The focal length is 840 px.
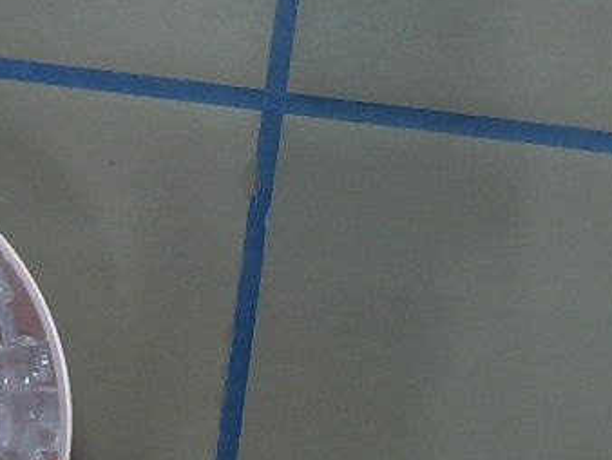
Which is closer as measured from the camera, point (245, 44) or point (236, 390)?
point (236, 390)

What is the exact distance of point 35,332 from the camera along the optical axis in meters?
0.33

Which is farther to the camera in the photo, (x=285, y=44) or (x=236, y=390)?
(x=285, y=44)

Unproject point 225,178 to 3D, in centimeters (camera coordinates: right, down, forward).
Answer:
(-3.8, -2.4, 39.6)

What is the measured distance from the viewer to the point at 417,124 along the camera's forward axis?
405 mm

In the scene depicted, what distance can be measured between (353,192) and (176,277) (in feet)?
0.30

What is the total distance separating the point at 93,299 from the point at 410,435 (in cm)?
15.9

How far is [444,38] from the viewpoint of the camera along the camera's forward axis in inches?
16.21

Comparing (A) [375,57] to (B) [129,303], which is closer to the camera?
(B) [129,303]

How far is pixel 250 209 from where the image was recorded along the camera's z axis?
1.293ft

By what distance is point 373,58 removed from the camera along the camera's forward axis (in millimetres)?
408

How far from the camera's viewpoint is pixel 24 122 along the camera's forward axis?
1.293ft

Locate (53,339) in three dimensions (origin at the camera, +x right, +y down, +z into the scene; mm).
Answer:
(-89, 38, 287)

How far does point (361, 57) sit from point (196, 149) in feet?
0.29

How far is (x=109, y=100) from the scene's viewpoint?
1.306 ft

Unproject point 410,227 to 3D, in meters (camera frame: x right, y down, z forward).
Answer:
(0.048, -0.001, 0.397)

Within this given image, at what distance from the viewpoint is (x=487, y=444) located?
0.38 meters

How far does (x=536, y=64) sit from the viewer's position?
16.24 inches

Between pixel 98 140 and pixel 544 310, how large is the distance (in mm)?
223

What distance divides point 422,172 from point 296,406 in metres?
0.12

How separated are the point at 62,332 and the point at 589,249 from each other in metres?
0.25
